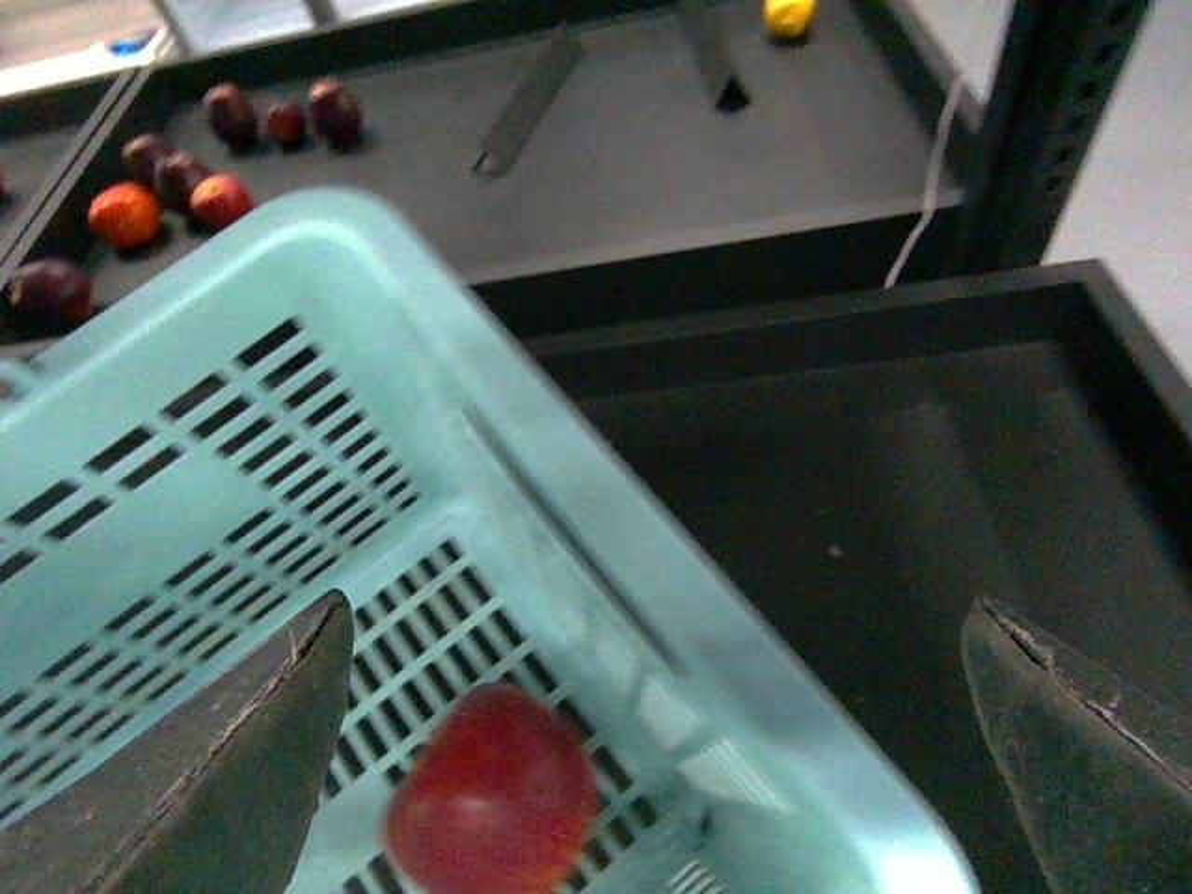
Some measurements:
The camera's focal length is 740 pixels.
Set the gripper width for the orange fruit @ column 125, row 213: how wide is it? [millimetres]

About 91 millimetres

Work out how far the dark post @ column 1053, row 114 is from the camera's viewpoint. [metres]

About 0.544 metres

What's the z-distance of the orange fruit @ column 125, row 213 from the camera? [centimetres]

About 100.2 centimetres

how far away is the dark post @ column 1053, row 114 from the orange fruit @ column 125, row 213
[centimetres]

About 108.5 centimetres

